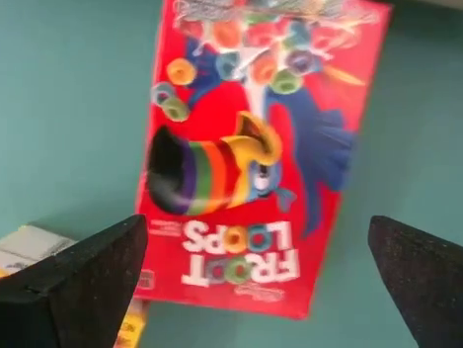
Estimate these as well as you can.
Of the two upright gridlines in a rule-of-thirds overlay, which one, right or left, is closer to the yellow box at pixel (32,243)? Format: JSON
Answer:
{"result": "left"}
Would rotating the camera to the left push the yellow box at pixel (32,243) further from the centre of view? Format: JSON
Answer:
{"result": "no"}
